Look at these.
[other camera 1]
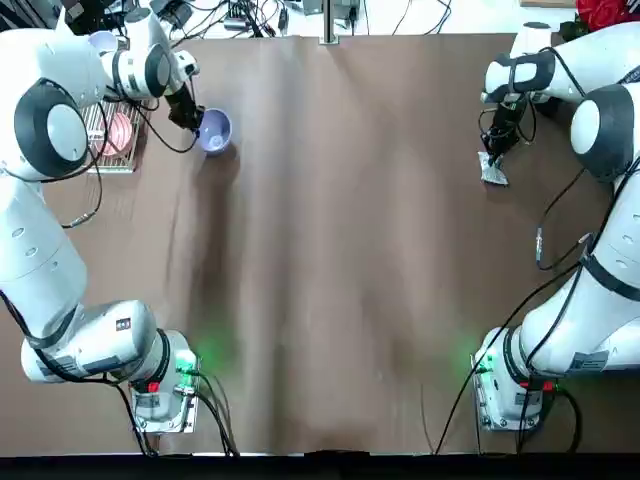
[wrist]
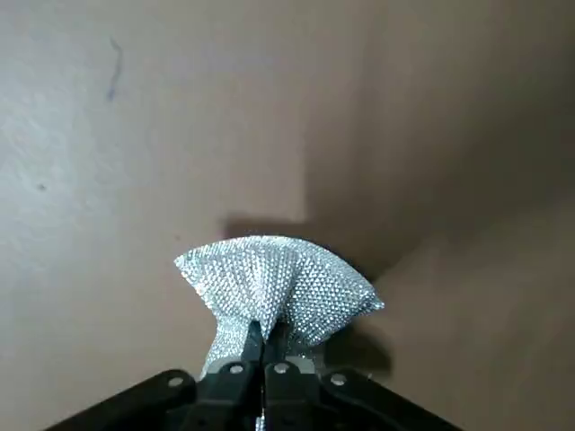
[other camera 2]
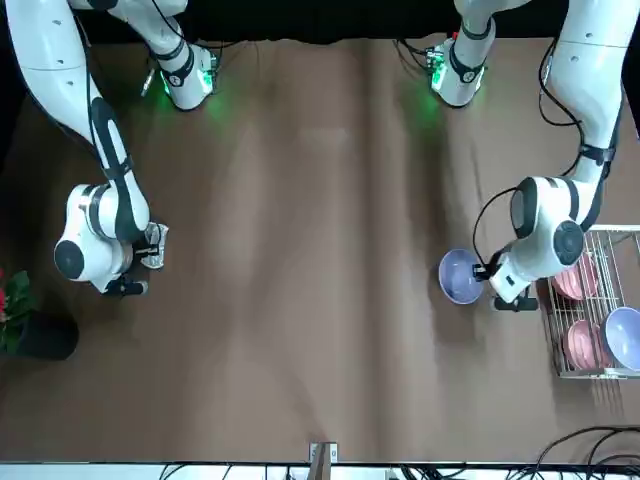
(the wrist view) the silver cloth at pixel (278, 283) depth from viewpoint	0.138 m
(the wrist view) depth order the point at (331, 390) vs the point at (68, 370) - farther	the point at (68, 370)
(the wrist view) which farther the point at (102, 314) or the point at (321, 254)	the point at (102, 314)
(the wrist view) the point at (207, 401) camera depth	0.085 m
